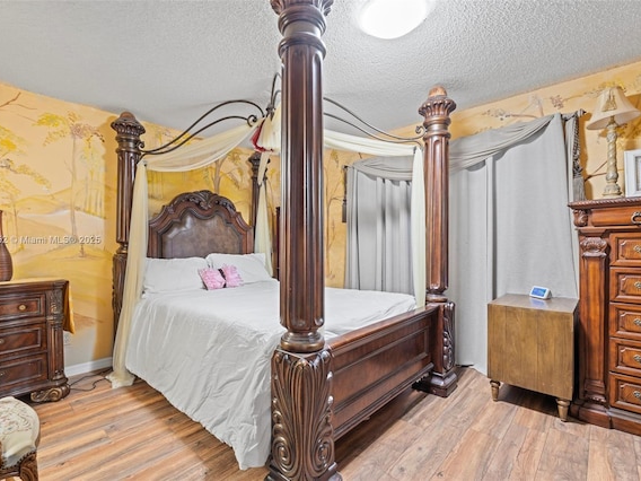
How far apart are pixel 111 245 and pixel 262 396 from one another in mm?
2444

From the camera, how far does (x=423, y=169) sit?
2.58 m

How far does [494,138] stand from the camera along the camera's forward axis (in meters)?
2.87

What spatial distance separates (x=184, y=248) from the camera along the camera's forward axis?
11.3 feet

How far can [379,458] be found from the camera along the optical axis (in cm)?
176

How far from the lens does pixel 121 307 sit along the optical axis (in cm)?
283

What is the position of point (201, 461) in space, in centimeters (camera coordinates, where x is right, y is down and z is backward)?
(-64, 118, -175)

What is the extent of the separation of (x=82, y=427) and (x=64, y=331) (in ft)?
3.45

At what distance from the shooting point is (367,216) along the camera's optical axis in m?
3.82

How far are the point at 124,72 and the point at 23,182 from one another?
4.19 feet

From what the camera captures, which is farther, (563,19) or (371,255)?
(371,255)

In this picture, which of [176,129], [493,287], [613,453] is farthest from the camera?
[176,129]

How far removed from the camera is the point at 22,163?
104 inches

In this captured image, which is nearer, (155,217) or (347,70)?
(347,70)

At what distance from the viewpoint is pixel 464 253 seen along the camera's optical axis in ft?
10.2

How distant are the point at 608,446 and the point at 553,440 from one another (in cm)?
27

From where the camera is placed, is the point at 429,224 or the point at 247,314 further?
the point at 429,224

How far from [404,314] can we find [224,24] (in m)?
2.13

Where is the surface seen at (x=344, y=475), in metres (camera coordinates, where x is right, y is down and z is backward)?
(0.12, 1.18, -1.64)

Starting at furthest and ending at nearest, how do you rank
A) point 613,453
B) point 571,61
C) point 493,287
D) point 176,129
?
1. point 176,129
2. point 493,287
3. point 571,61
4. point 613,453

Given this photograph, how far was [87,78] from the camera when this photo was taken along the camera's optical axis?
2458mm

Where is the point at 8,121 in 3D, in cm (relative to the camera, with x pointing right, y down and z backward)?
(-249, -95, -258)

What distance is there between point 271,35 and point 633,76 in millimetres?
2571
